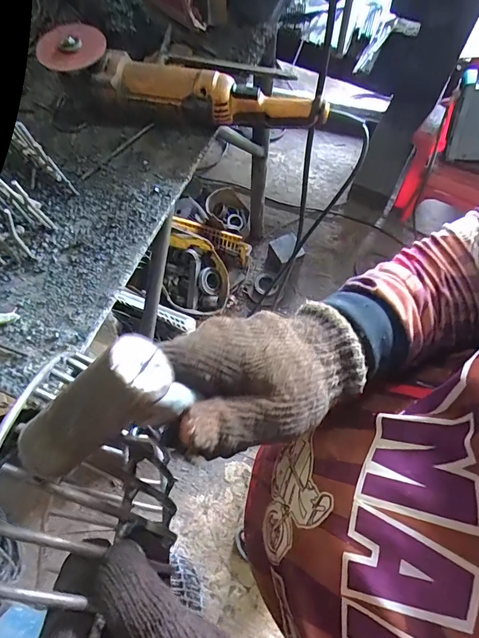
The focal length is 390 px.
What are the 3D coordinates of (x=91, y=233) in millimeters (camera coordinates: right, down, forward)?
(-186, -108, 495)

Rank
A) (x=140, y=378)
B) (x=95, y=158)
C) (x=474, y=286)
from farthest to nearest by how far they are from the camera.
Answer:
(x=95, y=158) → (x=474, y=286) → (x=140, y=378)

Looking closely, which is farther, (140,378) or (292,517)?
(292,517)

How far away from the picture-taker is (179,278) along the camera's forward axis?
124.4cm

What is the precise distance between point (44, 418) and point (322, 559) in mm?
194

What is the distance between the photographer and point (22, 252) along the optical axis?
474 mm

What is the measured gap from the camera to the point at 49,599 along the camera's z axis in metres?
0.167

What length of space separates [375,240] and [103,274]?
122.6 cm

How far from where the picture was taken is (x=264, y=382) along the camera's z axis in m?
0.211

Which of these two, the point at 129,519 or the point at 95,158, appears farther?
the point at 95,158

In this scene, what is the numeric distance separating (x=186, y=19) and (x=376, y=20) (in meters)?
0.921

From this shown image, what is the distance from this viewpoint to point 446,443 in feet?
0.742

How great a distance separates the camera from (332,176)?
62.47 inches

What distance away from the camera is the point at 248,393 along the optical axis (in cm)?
21.5

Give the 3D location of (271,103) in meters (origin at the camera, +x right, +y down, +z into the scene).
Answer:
(0.042, -0.284, 0.518)

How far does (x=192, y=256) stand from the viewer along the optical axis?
1.224m

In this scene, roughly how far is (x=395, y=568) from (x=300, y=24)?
152.5 centimetres

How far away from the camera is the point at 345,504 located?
0.252 meters

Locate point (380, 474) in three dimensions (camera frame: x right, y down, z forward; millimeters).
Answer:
(89, 98, 248)

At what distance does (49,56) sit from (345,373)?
21.31 inches

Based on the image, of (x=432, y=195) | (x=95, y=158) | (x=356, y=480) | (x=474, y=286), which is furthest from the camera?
(x=432, y=195)

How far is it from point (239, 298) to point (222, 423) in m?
1.197

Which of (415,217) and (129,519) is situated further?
(415,217)
